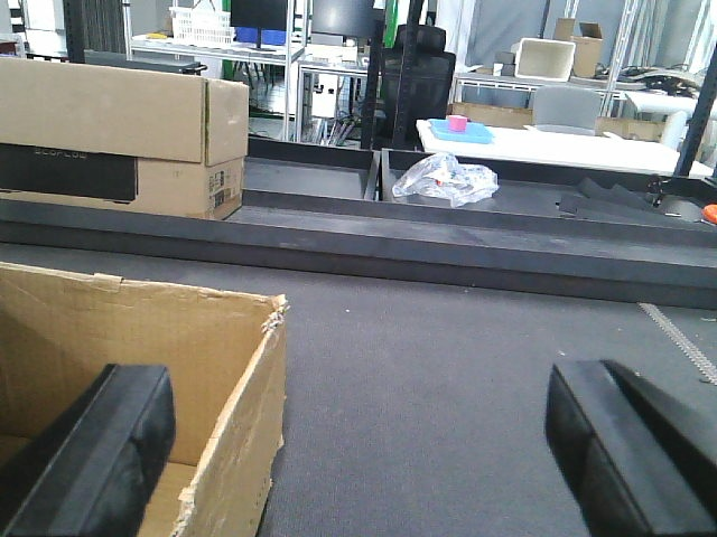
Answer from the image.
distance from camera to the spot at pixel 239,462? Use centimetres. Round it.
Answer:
36 centimetres
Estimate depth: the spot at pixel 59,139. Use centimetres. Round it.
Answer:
87 centimetres
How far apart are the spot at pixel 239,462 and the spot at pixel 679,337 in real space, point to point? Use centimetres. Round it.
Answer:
73 centimetres
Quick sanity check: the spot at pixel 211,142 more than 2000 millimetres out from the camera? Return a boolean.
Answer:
False
